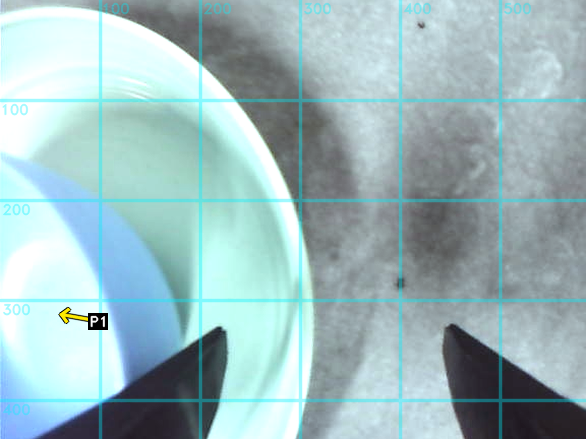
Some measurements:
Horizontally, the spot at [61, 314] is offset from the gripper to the left.
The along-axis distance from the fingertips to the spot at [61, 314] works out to 52 millimeters.
